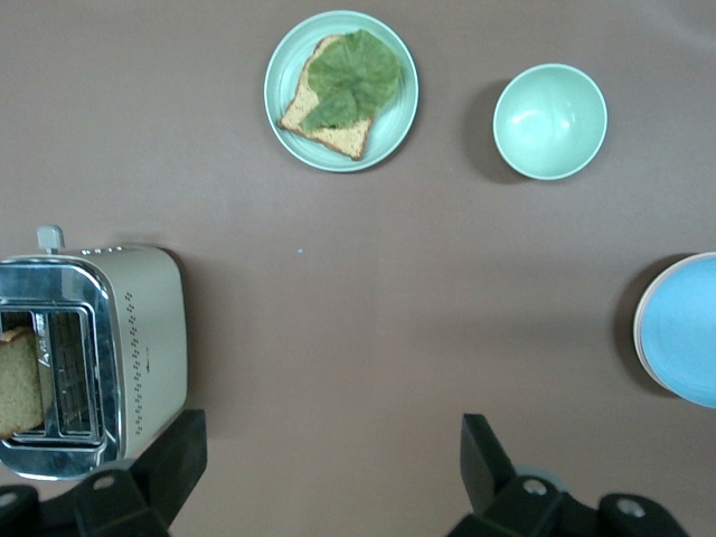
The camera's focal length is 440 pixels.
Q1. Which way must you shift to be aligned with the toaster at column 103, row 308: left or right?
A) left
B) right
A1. A)

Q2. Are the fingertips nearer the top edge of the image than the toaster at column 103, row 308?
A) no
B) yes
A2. A)

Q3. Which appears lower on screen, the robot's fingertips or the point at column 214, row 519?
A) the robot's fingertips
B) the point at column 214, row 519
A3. B)

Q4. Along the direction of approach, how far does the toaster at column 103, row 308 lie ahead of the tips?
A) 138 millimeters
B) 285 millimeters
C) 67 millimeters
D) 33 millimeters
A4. B)

